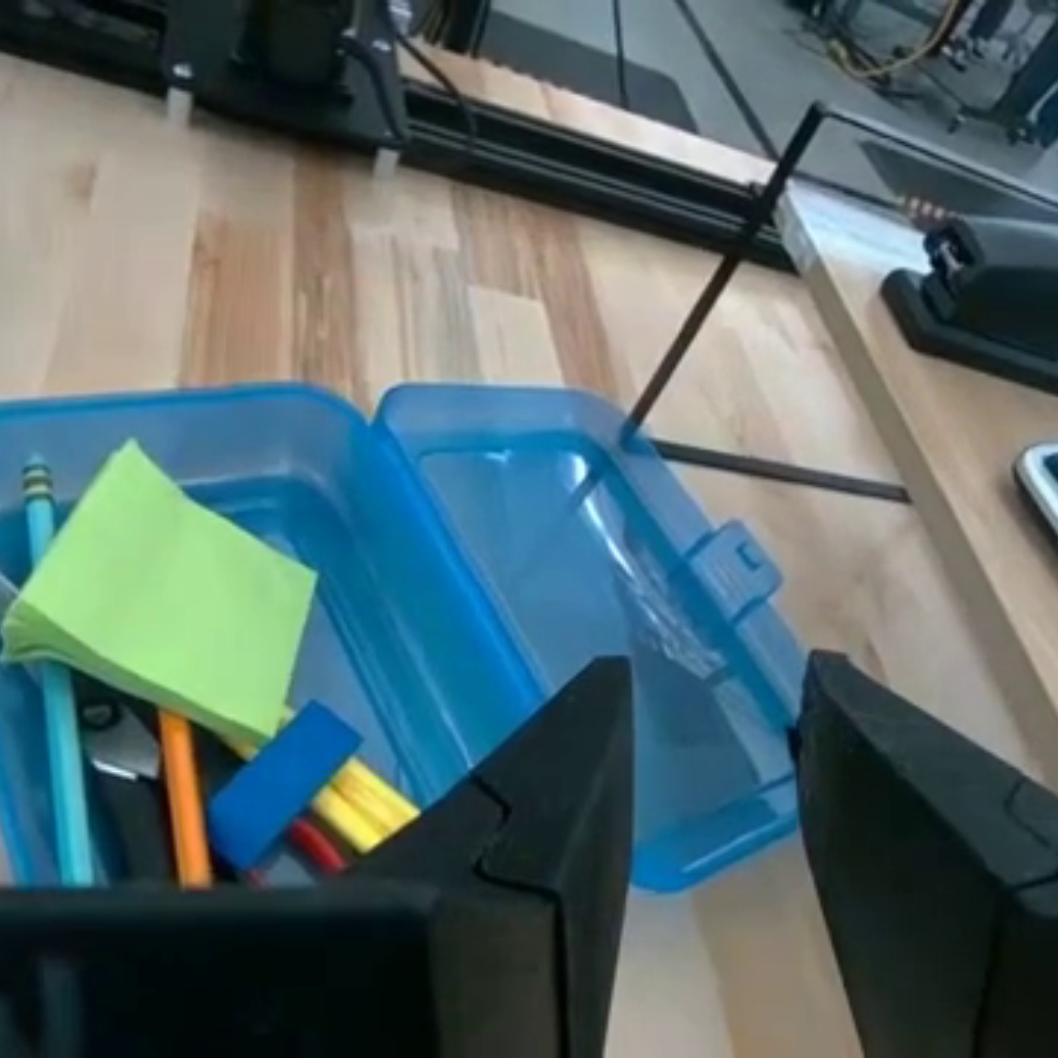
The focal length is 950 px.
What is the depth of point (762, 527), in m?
0.480
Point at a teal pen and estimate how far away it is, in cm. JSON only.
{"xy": [36, 480], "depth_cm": 29.9}
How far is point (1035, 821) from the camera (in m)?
0.067
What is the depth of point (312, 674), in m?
0.318
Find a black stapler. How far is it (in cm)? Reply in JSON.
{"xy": [1030, 283], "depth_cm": 32.1}
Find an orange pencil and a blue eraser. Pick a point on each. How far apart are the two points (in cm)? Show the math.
Orange pencil: at (174, 730), depth ≈ 26.7 cm
Blue eraser: at (265, 794), depth ≈ 26.4 cm
Offset in the image plane ≈ 3.2 cm
Depth offset = 26.7 − 26.4 = 0.3 cm
Total distance = √(offset in the image plane² + depth offset²) = √(3.2² + 0.3²) = 3.2 cm
